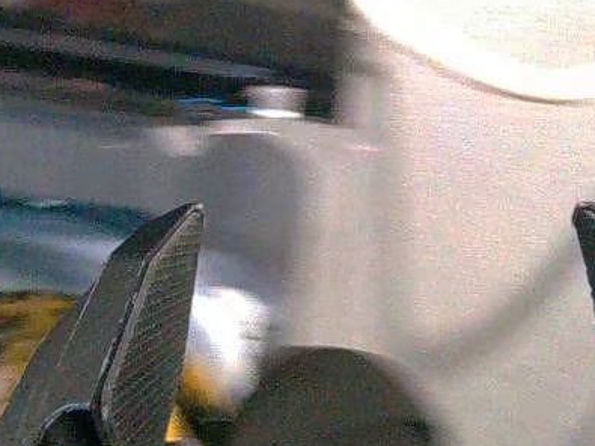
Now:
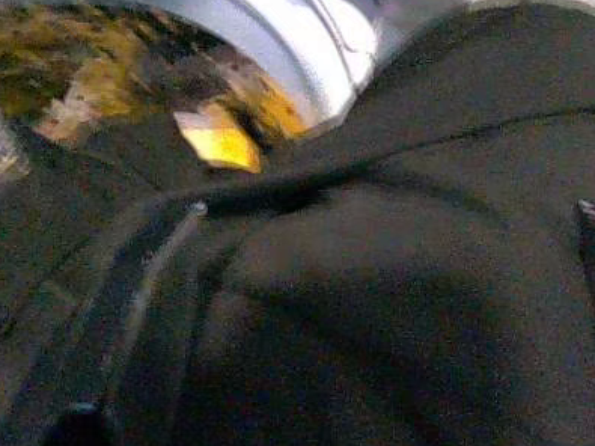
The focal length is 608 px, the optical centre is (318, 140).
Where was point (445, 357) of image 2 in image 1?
out of view
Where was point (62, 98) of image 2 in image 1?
out of view
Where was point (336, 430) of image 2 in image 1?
out of view
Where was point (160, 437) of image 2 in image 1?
on the gripper
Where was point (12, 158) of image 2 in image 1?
out of view
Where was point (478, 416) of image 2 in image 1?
out of view
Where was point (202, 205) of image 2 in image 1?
on the gripper
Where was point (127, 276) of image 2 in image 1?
on the gripper
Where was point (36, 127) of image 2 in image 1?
out of view
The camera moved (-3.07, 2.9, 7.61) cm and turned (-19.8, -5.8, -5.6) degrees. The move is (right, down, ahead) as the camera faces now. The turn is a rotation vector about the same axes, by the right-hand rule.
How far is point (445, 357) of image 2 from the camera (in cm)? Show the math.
Same point in image 1: out of view, so can't triangulate
Depth ≈ 9.0 cm
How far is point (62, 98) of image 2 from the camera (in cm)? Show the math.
Same point in image 1: out of view, so can't triangulate
Depth ≈ 58.0 cm
